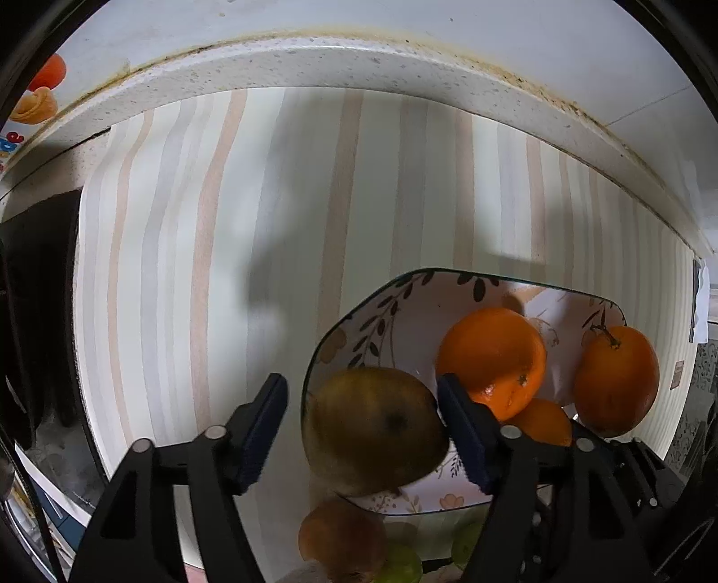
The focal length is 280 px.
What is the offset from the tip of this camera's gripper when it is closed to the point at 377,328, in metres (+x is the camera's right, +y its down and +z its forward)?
(0.009, -0.022, 0.013)

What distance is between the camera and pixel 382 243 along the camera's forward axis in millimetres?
158

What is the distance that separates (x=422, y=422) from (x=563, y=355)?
0.154 meters

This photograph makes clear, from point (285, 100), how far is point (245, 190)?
71 millimetres

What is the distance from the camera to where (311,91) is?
0.145 m

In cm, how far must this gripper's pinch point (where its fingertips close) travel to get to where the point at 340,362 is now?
1.5

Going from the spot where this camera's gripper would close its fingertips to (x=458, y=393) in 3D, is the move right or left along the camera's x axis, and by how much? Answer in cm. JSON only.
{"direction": "right", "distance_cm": 3.7}

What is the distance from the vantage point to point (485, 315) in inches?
4.83

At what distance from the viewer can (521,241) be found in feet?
0.543

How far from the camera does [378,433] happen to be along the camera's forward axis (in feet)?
0.275

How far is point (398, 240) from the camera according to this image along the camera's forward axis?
158 millimetres

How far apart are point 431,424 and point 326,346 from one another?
62 mm

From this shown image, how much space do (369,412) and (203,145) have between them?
18.8 centimetres

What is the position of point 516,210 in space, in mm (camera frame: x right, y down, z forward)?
(110, -66, 164)

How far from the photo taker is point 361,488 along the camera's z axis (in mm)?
82

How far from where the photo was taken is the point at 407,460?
0.273ft

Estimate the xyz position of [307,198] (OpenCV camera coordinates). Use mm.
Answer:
(-31, -62, 151)

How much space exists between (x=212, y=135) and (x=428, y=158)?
5.75 inches

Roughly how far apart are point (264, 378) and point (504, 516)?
0.481 feet

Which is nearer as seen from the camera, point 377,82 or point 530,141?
point 377,82

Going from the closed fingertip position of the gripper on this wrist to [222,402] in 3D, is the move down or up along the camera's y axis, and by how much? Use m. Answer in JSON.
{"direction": "down", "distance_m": 0.029}

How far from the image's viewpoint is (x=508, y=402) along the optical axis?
0.111 metres

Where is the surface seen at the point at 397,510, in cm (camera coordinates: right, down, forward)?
(2.4, 13.4, 14.1)
